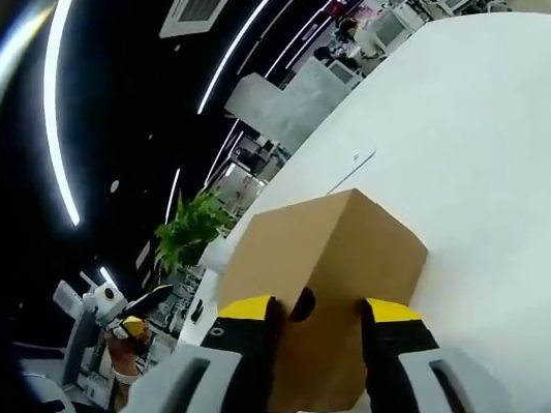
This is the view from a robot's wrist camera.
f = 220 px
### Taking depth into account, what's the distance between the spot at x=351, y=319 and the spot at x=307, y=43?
That's roughly 6361 mm.

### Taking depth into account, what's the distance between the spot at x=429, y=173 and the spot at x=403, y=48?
That's roughly 646 mm.

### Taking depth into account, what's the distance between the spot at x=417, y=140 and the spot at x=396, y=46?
That's roughly 2154 mm.

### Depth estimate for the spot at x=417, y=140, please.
That's 232 mm.

